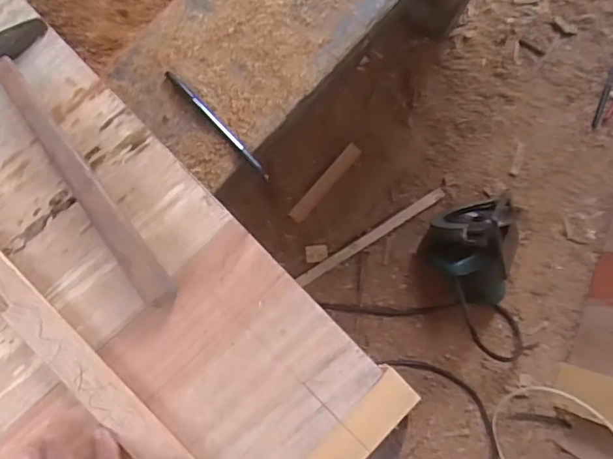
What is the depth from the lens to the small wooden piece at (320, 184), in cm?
116.6
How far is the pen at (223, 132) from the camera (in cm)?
55.3
